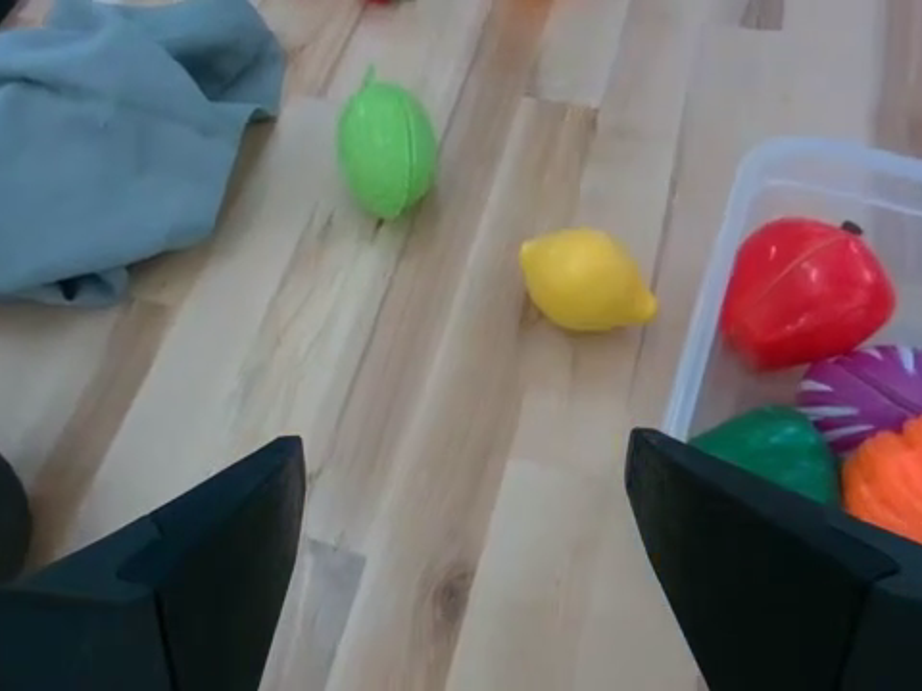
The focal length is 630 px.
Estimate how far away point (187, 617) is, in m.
0.06
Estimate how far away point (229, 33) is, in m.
0.35
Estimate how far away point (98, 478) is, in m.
0.28
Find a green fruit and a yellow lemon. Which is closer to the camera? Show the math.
Green fruit: pixel (388, 141), depth ≈ 29.0 cm
Yellow lemon: pixel (588, 290), depth ≈ 25.6 cm
Comparison: 25.6 < 29.0
Closer to the camera: yellow lemon
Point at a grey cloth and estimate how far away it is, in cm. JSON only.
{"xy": [73, 137], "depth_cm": 29.8}
